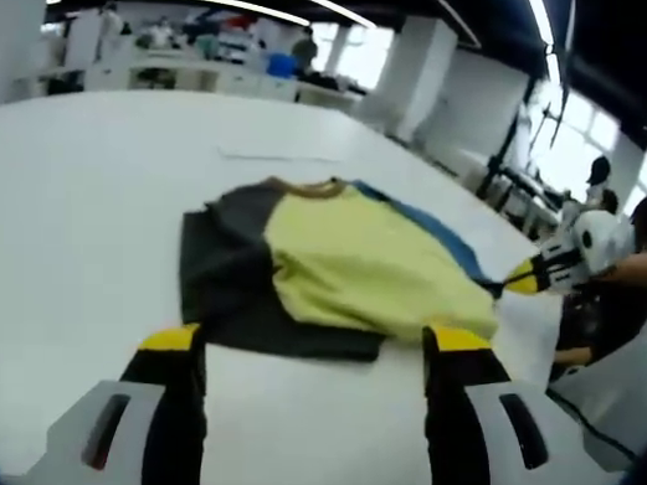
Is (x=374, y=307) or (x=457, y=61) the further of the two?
(x=457, y=61)

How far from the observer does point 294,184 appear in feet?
1.32

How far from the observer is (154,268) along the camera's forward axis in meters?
0.20

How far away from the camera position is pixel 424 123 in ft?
12.64

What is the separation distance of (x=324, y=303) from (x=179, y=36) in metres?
6.04

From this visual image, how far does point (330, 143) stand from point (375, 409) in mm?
635

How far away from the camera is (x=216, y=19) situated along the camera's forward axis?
12.158 ft

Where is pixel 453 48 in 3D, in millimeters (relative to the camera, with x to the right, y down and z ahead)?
(2317, -3244, 3213)

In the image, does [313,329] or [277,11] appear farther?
[277,11]

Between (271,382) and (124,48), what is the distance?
7.654 feet

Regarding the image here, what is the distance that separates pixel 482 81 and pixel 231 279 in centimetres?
511.4

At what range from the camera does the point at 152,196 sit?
0.877 feet

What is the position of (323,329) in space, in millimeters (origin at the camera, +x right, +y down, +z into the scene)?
(0, 71, 207)

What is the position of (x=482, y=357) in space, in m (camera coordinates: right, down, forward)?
(0.059, 0.044, 0.079)

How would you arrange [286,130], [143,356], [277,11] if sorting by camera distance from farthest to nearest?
[277,11] > [286,130] > [143,356]

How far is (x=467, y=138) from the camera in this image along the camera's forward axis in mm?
3816

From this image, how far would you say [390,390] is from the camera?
0.18 metres

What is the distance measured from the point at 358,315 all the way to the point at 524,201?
225.9 centimetres

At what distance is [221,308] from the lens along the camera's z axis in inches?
7.41

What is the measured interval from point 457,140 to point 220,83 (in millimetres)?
3898

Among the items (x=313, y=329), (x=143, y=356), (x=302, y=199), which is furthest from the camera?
(x=302, y=199)

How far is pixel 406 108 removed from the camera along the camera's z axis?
355.1 cm

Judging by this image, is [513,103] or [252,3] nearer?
[513,103]
